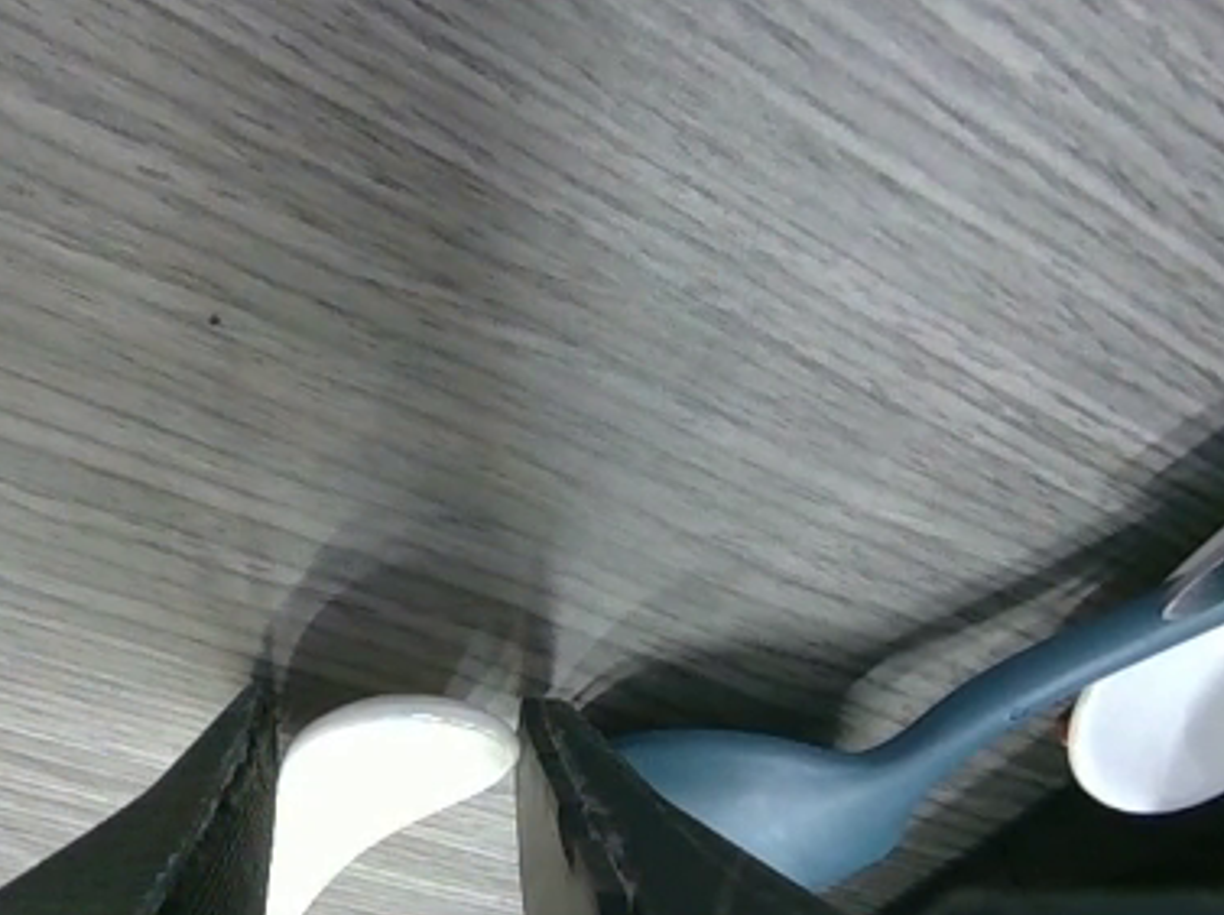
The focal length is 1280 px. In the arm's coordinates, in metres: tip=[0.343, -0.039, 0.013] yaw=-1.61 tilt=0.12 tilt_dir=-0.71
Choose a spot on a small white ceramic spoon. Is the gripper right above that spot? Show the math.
Small white ceramic spoon: at (371, 767)
Spot straight below the gripper: (406, 711)
Gap right in the image ≈ -0.004 m
Gap up in the image ≈ -0.004 m
Image right, in the arm's axes = (cos(yaw), sin(yaw)) = (cos(-1.61), sin(-1.61)) = (-0.039, -0.999)
Image up, in the arm's axes = (-sin(yaw), cos(yaw)) = (0.999, -0.039)
Move = gap right × image right + gap up × image up = -0.004 × (-0.039, -0.999) + (-0.004) × (0.999, -0.039) = (-0.004, 0.004) m
New position = tip + move = (0.343, -0.039) + (-0.004, 0.004) = (0.339, -0.035) m
Distance to move = √((-0.004)² + 0.004²) = 0.006 m
Lined up (within 0.02 m)? 0.006 < 0.02, so yes
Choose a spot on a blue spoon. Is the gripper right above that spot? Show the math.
Blue spoon: at (810, 809)
Spot straight below the gripper: (406, 711)
Gap right in the image ≈ 0.046 m
Gap up in the image ≈ -0.005 m
Image right, in the arm's axes = (cos(yaw), sin(yaw)) = (cos(-1.61), sin(-1.61)) = (-0.039, -0.999)
Image up, in the arm's axes = (-sin(yaw), cos(yaw)) = (0.999, -0.039)
Move = gap right × image right + gap up × image up = 0.046 × (-0.039, -0.999) + (-0.005) × (0.999, -0.039) = (-0.007, -0.046) m
New position = tip + move = (0.343, -0.039) + (-0.007, -0.046) = (0.336, -0.085) m
Distance to move = √((-0.007)² + (-0.046)²) = 0.047 m
Lined up (within 0.02 m)? 0.047 ≥ 0.02, so no
